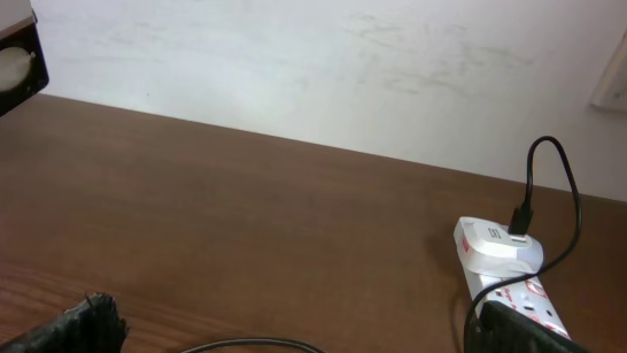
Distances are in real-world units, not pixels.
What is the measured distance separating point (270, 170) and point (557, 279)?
1.200ft

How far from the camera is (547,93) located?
0.55 meters

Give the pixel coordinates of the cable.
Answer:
(258,342)

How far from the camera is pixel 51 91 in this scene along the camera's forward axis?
65.2cm

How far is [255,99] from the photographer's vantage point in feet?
2.00

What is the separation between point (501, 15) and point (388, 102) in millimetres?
187

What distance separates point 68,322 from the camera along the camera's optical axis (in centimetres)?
7.3

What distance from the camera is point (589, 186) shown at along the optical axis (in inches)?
23.86

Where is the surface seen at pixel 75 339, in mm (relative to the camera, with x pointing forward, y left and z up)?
(74, 49, -33)

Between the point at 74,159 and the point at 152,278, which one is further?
the point at 74,159

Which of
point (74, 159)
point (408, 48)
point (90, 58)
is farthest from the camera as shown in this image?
point (90, 58)

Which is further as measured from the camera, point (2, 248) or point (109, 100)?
point (109, 100)

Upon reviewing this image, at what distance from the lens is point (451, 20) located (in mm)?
521

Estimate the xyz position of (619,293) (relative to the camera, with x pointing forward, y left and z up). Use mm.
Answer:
(400, -323, -124)

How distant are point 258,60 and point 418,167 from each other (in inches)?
12.08

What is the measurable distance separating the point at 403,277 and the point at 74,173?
40.5 centimetres

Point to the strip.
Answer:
(528, 307)

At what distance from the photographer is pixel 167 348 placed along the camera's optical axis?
0.869 feet

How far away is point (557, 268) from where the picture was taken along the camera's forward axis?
423 millimetres
